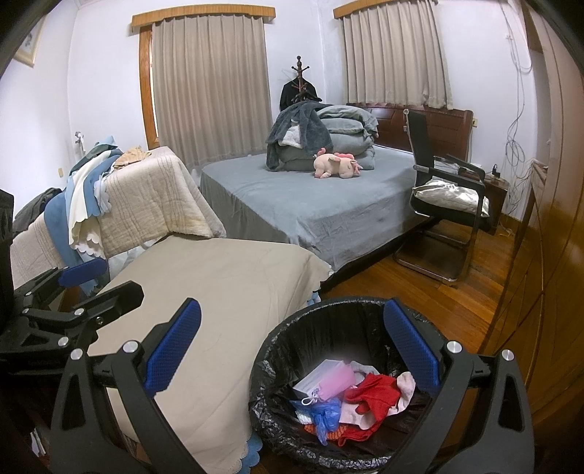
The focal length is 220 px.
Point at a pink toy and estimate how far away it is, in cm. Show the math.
Location: (343, 165)
Edge pixels: (313, 163), (357, 162)
Apparent span = √((357 - 313)² + (163 - 162)²) = 44 px
Real span ≈ 27.7 cm
Distance from the camera = focal length · real span / apparent span = 220 · 27.7 / 44 = 138.5 cm
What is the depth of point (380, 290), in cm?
111.6
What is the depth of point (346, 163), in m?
1.302
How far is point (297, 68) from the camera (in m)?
2.371
